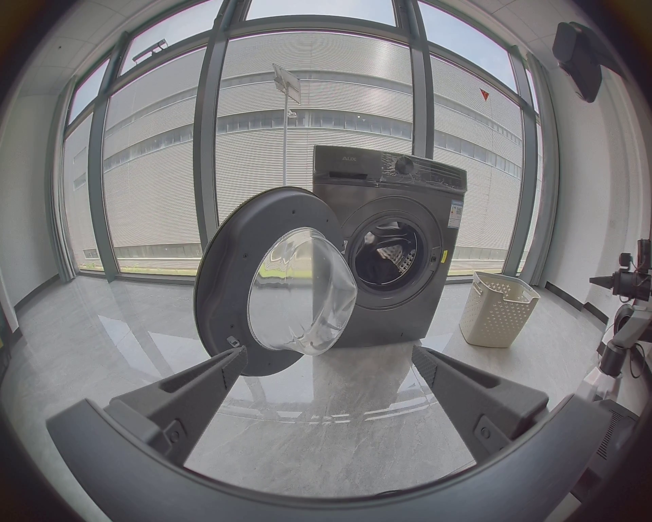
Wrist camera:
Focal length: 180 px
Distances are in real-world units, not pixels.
| the spot at x=279, y=116 to the spot at x=447, y=319 dist | 170.7 centimeters |
| shallower of the spot at x=250, y=161 and the spot at x=439, y=224 | The spot at x=439, y=224 |
| the spot at x=252, y=177 depth (from camera) | 107.2 centimeters |
| the spot at x=279, y=116 camera distance | 93.4 centimeters |
| the spot at x=447, y=319 camera range | 95.6 centimeters |
| the spot at x=230, y=120 depth value | 91.0 centimeters |
